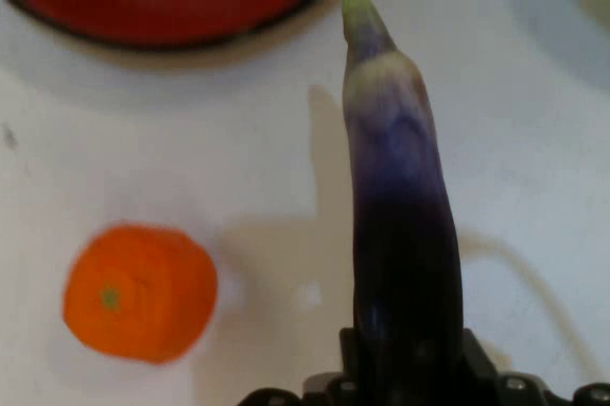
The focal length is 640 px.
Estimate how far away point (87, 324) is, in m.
0.268
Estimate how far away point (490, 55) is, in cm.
28.8
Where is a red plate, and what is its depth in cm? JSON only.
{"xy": [163, 20], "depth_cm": 29.4}
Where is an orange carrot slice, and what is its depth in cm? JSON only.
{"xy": [142, 292], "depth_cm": 26.3}
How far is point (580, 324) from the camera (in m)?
0.282
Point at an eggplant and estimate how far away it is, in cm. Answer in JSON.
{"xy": [401, 265], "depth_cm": 15.1}
